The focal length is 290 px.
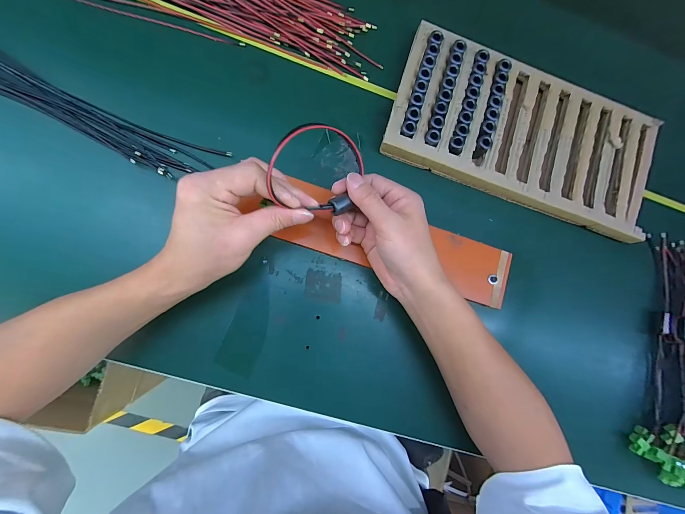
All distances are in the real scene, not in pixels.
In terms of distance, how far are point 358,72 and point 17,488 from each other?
1.590ft

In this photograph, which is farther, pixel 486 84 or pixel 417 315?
pixel 486 84

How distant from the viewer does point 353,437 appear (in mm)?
362

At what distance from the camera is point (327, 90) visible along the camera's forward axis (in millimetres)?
372

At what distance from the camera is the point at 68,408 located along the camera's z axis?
2.500ft

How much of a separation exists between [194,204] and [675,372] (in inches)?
23.20

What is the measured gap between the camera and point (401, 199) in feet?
0.926

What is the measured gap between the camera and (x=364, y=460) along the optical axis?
342 mm

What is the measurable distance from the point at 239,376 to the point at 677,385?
1.756ft

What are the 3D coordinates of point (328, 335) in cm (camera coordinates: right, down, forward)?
(-1.6, 9.1, 33.5)

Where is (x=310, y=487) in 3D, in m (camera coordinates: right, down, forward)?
(-0.030, 0.215, 0.272)

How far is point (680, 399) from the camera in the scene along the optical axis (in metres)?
0.364

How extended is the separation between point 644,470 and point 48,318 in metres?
0.661

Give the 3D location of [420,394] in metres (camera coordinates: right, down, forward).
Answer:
(0.089, 0.157, 0.334)

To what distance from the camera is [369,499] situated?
302 millimetres

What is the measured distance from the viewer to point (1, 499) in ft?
0.596

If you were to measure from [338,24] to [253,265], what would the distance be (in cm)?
32.1

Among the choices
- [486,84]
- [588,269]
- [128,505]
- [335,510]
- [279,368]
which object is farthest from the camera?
[588,269]

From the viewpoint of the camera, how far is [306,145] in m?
0.351

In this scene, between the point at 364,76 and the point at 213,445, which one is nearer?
the point at 213,445

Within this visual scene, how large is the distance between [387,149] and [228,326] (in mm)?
274

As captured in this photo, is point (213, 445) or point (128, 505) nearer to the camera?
point (128, 505)

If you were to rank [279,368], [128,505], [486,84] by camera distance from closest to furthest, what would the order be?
1. [128,505]
2. [279,368]
3. [486,84]
